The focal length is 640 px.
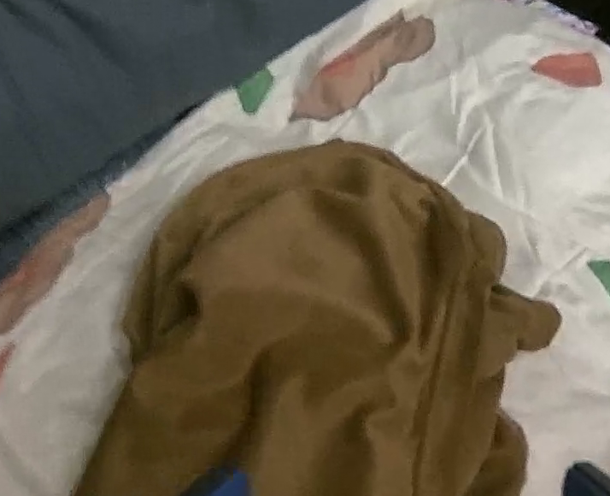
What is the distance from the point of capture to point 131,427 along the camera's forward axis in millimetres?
322

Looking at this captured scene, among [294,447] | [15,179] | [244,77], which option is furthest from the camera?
[244,77]

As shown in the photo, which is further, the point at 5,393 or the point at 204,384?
the point at 5,393

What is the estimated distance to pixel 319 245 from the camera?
0.40 m

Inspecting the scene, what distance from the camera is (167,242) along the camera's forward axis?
1.387 ft

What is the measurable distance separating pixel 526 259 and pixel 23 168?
0.40 meters

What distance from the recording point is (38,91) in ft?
1.43

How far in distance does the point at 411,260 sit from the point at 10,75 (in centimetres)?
31.4

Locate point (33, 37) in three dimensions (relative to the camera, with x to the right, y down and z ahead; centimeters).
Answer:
(-20.1, -15.6, 41.7)

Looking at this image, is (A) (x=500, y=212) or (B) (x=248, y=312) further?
(A) (x=500, y=212)

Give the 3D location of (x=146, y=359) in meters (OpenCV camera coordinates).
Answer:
(-0.088, 0.059, 0.338)

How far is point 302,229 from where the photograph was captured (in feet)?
1.34

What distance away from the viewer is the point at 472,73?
571 millimetres

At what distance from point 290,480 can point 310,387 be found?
0.05 m

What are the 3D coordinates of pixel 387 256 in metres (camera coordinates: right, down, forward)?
(0.051, 0.005, 0.390)

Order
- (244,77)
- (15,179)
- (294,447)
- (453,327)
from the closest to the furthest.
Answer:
(294,447)
(453,327)
(15,179)
(244,77)

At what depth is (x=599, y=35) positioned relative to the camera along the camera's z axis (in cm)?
68.0

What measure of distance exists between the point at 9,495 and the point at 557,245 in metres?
0.44

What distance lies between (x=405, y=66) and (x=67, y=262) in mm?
351

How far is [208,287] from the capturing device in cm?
34.1

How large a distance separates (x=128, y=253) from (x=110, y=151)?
0.10 meters

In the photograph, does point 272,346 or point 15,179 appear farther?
point 15,179

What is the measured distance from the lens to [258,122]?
1.930ft
